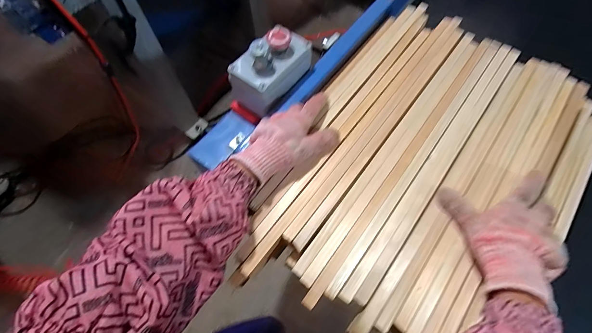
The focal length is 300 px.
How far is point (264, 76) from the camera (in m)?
0.45
